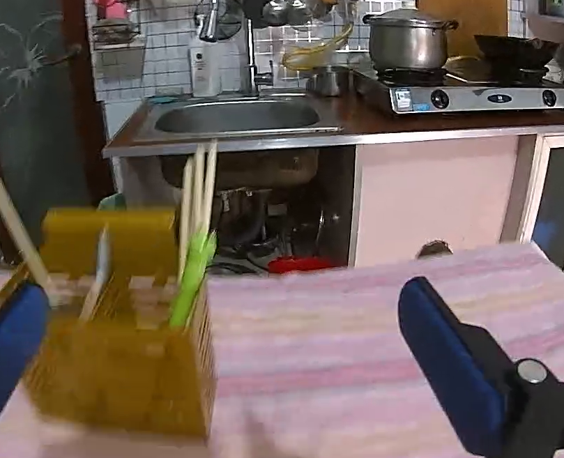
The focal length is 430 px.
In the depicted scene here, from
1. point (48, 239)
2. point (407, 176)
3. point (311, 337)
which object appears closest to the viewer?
point (48, 239)

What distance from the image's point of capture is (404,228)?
122.2cm

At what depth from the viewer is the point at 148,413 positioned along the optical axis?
11.46 inches

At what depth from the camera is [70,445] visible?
11.31 inches

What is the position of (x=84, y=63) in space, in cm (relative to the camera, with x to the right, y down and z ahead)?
(-72.6, -59.7, 137.6)

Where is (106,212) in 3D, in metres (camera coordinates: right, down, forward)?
(-0.132, -0.010, 0.307)

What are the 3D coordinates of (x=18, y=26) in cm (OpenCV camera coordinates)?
(-99.5, -74.8, 127.2)

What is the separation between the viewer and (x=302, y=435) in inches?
12.42

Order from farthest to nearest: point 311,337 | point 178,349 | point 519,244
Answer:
point 519,244, point 311,337, point 178,349

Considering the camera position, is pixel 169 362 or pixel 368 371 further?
pixel 368 371

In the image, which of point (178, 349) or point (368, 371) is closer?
point (178, 349)

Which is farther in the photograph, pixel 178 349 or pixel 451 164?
pixel 451 164

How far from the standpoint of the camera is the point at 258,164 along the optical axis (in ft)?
3.634

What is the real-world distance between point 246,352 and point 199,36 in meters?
1.119

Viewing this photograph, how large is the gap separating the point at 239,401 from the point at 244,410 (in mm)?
12

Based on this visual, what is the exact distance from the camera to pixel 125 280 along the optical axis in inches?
12.78

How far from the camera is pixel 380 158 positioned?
1083 mm

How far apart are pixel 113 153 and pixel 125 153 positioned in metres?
0.031

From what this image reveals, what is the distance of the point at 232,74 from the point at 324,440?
1.324 m

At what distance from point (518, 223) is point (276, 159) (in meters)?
0.817

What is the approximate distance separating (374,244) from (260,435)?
3.120 ft

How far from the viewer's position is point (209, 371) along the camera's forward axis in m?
0.327

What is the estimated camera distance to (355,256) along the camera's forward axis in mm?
1223
